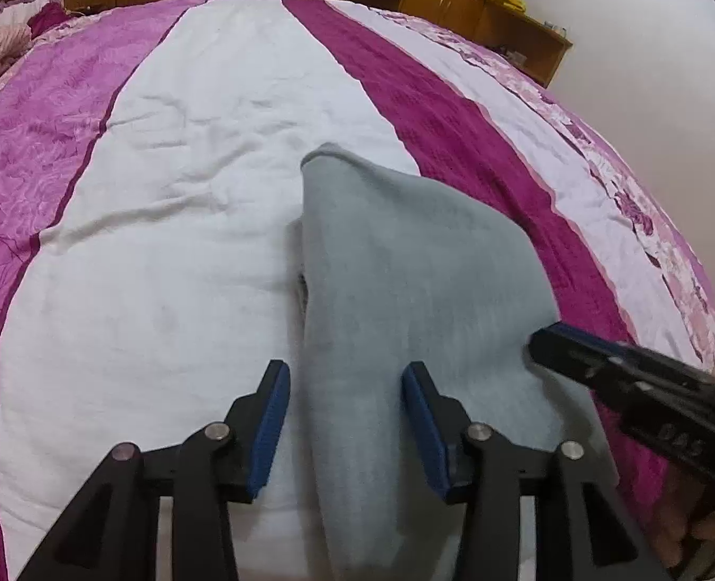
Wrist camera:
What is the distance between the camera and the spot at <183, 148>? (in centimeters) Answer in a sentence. Its depth is about 20.5cm.
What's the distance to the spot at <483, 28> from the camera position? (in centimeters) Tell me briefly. Roughly 151.7cm.
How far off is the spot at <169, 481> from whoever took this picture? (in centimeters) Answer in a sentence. It's about 5.9cm away.
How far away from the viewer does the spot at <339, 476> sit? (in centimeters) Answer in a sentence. Its depth is about 8.9cm.
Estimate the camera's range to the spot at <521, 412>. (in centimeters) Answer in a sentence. The spot at <521, 412> sits about 12.6cm away.
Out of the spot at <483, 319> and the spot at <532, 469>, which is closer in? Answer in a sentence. The spot at <532, 469> is closer.
